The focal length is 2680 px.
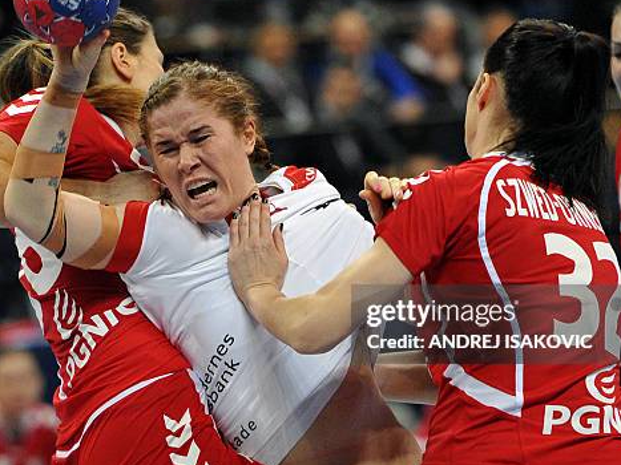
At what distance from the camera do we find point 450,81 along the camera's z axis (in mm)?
20057

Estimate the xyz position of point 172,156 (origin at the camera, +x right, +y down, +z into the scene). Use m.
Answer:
(-0.35, -0.19, 6.75)

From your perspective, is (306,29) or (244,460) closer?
(244,460)

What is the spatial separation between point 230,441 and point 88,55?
4.22 feet

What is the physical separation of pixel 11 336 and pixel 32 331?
0.47 feet

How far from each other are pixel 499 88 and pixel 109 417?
1292 mm

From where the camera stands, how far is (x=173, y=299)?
6774 mm

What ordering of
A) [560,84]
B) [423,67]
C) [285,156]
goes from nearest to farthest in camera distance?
[560,84] → [285,156] → [423,67]

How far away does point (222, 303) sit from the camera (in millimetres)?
6752

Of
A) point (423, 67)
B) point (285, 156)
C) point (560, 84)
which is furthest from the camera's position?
point (423, 67)

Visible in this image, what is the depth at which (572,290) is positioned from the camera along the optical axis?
6.20 metres

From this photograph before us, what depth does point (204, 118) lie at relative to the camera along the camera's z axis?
6.76m

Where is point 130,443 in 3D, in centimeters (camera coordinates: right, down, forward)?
(-45, 53, 671)

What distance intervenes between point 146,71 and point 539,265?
1.89 meters

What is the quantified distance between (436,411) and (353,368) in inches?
23.9

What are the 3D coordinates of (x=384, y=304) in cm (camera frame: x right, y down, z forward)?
(18, 18, 648)

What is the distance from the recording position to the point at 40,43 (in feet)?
25.0

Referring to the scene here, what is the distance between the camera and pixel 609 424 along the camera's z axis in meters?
6.25

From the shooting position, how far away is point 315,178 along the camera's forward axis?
727 centimetres

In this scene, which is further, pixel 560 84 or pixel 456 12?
pixel 456 12

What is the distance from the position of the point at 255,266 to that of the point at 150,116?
19.3 inches

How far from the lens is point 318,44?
21638mm

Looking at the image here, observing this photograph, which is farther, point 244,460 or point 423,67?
point 423,67
